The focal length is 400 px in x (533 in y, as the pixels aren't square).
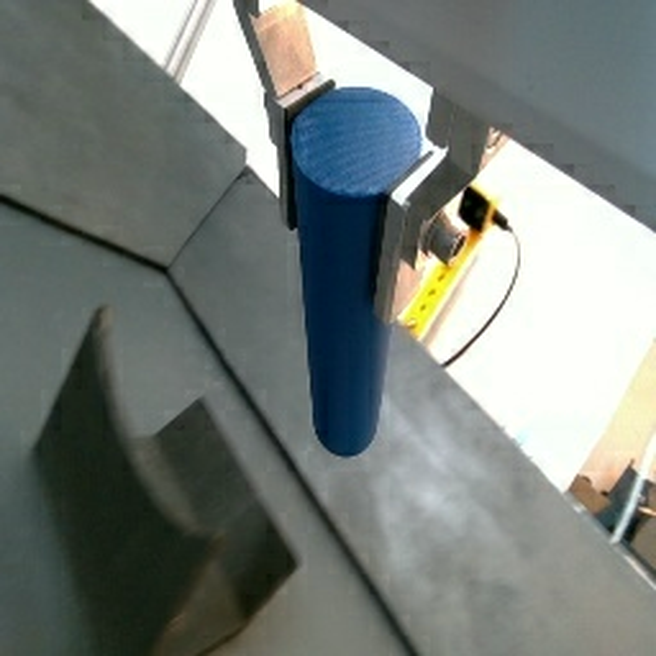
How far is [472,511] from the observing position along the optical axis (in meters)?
0.384

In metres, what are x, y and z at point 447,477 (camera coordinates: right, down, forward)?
(0.127, 0.110, 0.401)

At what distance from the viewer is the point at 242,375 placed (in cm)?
45.1

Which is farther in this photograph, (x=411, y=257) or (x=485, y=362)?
(x=485, y=362)

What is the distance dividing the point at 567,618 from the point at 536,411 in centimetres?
20.0

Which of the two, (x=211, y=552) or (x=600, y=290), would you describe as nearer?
(x=211, y=552)

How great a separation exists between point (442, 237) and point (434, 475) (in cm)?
33.0

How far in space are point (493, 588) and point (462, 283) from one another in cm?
32.2

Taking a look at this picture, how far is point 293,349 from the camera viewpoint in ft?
1.552

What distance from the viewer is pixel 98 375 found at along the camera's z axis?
201 millimetres

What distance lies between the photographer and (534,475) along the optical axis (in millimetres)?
409

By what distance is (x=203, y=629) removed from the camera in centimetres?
20.8

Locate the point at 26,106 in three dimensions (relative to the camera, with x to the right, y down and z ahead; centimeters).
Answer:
(-29.2, -16.8, 39.5)

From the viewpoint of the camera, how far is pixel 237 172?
2.161ft

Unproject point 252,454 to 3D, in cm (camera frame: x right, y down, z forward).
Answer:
(-6.3, 8.7, 37.4)

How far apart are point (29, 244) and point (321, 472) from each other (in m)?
0.316

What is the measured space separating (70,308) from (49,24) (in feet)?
0.825

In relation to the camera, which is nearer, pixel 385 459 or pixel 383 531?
pixel 383 531

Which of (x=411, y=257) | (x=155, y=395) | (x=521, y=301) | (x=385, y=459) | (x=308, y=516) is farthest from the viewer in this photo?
(x=521, y=301)

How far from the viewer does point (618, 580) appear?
35.9 cm

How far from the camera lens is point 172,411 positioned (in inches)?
13.24

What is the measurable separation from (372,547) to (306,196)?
30.3 centimetres

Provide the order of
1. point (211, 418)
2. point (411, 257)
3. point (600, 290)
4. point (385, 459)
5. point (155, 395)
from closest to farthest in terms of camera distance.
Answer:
1. point (411, 257)
2. point (211, 418)
3. point (155, 395)
4. point (385, 459)
5. point (600, 290)
